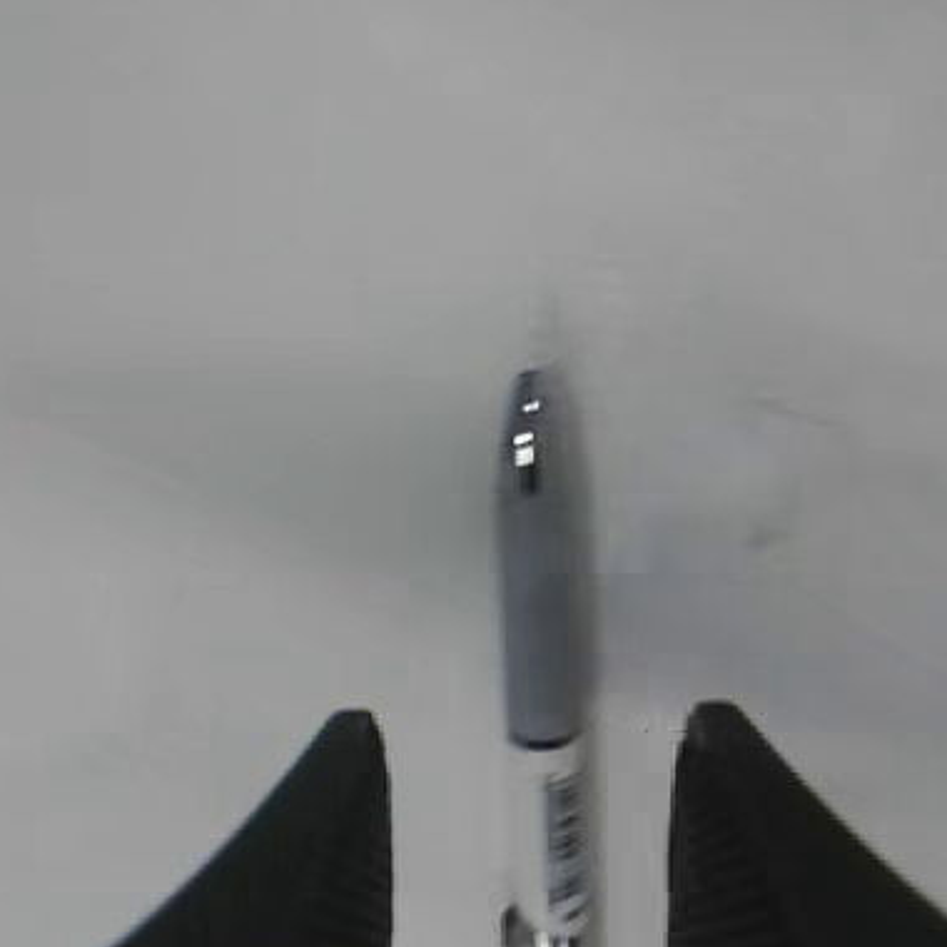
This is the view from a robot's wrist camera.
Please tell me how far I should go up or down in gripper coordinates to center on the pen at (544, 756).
Move the gripper 1.7 inches down.
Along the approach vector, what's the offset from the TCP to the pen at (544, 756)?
Around 2.2 inches forward.
